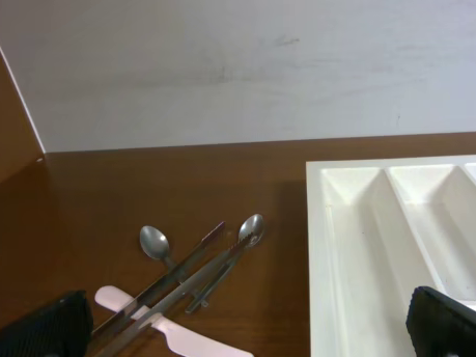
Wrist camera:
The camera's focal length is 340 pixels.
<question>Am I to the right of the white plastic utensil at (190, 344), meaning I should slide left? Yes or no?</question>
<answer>Yes.</answer>
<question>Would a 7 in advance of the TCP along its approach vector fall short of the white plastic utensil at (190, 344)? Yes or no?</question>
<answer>No.</answer>
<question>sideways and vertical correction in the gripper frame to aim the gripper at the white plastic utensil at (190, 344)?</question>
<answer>Left: 2.0 in, down: 6.4 in.</answer>
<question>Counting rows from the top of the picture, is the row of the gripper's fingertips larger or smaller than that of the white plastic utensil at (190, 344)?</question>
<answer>Smaller.</answer>
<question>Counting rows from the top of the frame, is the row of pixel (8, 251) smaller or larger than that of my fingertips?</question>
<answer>Smaller.</answer>
